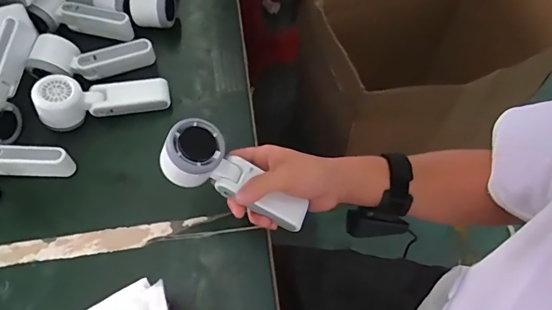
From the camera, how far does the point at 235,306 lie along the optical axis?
46.5 cm

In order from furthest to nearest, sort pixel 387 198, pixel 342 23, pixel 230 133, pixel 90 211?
1. pixel 342 23
2. pixel 230 133
3. pixel 90 211
4. pixel 387 198

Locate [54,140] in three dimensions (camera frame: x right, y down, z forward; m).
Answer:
(-0.295, -0.019, 0.563)

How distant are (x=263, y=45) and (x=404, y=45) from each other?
1.428 feet

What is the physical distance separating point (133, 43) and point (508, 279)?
531 millimetres

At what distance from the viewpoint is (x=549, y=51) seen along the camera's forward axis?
805 millimetres

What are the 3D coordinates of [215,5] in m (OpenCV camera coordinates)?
(-0.098, -0.241, 0.681)

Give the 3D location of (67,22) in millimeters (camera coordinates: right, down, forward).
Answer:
(-314, -200, 639)

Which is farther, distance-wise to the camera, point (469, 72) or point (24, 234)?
point (469, 72)

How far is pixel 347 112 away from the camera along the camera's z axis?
852mm

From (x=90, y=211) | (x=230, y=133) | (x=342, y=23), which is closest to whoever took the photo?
(x=90, y=211)

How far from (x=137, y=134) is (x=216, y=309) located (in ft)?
0.85

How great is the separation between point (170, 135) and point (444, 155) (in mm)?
303

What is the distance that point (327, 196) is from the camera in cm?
45.8

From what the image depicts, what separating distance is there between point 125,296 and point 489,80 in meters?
0.72

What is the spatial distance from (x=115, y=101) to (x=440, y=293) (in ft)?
1.70

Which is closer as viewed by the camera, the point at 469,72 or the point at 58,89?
the point at 58,89

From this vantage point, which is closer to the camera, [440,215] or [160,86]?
[440,215]

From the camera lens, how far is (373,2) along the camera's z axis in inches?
42.47

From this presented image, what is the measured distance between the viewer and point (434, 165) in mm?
469

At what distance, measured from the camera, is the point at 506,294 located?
14.32 inches

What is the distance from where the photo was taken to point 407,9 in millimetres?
1091

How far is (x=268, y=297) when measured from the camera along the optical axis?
46.9 cm
